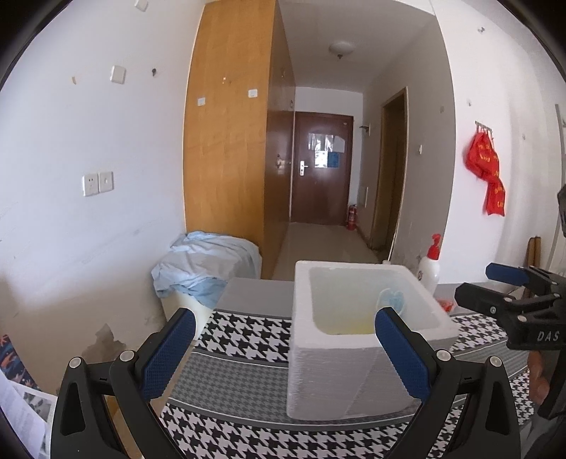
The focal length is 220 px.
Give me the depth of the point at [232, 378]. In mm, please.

about 287 mm

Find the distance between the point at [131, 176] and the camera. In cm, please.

about 84.9 cm

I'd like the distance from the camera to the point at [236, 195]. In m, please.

about 1.388 m

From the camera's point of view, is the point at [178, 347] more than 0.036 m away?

yes

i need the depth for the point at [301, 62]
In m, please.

about 2.162 m

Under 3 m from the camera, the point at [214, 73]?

yes

